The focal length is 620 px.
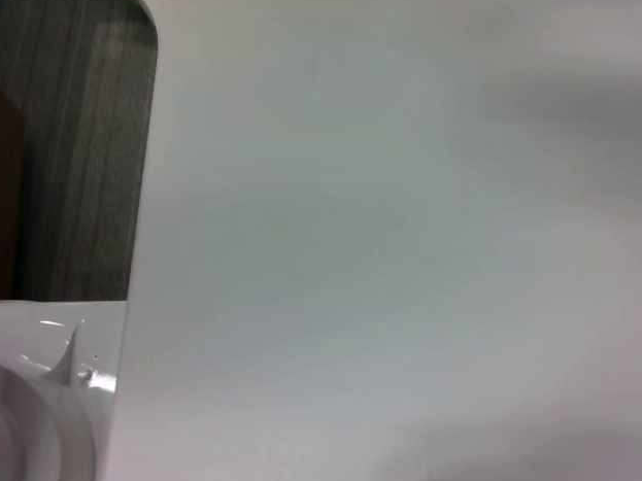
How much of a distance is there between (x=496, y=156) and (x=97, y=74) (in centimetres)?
110.4

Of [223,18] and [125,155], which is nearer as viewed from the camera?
[223,18]

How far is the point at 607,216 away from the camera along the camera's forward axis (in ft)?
0.739

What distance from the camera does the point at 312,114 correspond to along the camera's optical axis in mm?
250

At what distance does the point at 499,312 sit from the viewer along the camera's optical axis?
0.216 metres

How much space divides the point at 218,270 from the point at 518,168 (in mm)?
118

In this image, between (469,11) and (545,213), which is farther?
(469,11)

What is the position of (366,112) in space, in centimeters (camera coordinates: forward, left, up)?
(24.8, -1.8, 5.1)

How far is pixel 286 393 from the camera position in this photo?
0.212m

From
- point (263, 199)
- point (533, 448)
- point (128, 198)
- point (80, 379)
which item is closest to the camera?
point (533, 448)

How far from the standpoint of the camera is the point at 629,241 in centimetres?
22.1

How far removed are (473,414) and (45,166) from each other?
42.73 inches

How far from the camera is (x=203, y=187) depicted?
0.242m

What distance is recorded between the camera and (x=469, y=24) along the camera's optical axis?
25.9cm

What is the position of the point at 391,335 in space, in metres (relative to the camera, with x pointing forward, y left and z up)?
(0.216, -0.024, -0.033)

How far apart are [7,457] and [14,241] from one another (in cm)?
55.7

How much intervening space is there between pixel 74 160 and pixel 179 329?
0.999 m

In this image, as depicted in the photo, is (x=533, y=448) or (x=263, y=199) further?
(x=263, y=199)

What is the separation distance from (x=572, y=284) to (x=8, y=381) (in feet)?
1.951

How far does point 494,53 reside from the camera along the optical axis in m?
0.253

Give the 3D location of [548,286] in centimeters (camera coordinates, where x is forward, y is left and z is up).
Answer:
(21.8, -7.9, -1.6)

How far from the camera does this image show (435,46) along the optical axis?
256mm

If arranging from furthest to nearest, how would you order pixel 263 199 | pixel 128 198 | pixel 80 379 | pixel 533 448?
pixel 128 198, pixel 80 379, pixel 263 199, pixel 533 448
